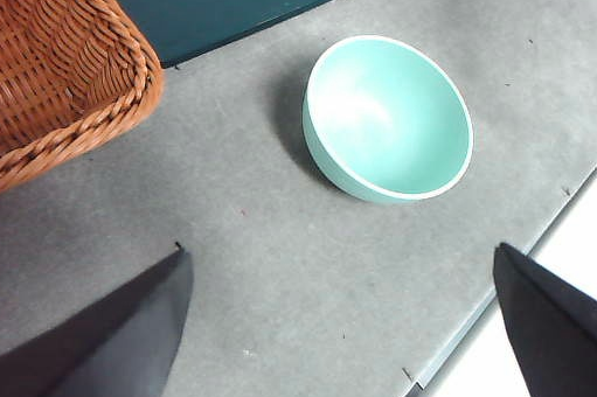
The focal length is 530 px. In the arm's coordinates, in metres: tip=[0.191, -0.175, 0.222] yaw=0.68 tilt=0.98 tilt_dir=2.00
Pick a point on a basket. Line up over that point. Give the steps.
Basket: pixel (62, 74)
Going straight down, the gripper lands at: (217, 386)
Offset right in the image: about -0.115 m
Offset up in the image: about 0.158 m
Image right, in the arm's axes = (cos(yaw), sin(yaw)) = (cos(0.68), sin(0.68)) = (0.778, 0.629)
Image up, in the arm's axes = (-sin(yaw), cos(yaw)) = (-0.629, 0.778)
Move = offset right * image right + offset up * image up = -0.115 * (0.778, 0.629) + 0.158 * (-0.629, 0.778) = (-0.189, 0.051) m
Target = tip + move = (0.191, -0.175) + (-0.189, 0.051) = (0.002, -0.124) m
Length of the move = sqrt((-0.189)^2 + 0.051^2) = 0.196 m
Lined up to begin with (within 0.02 m)? 0.196 >= 0.02, so no
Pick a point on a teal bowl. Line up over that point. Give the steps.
Teal bowl: pixel (387, 122)
Going straight down, the gripper lands at: (217, 386)
Offset right in the image: about 0.106 m
Offset up in the image: about 0.191 m
Image right, in the arm's axes = (cos(yaw), sin(yaw)) = (cos(0.68), sin(0.68)) = (0.778, 0.629)
Image up, in the arm's axes = (-sin(yaw), cos(yaw)) = (-0.629, 0.778)
Move = offset right * image right + offset up * image up = 0.106 * (0.778, 0.629) + 0.191 * (-0.629, 0.778) = (-0.038, 0.215) m
Target = tip + move = (0.191, -0.175) + (-0.038, 0.215) = (0.153, 0.040) m
Length of the move = sqrt((-0.038)^2 + 0.215^2) = 0.218 m
Lined up to begin with (within 0.02 m)? 0.218 >= 0.02, so no
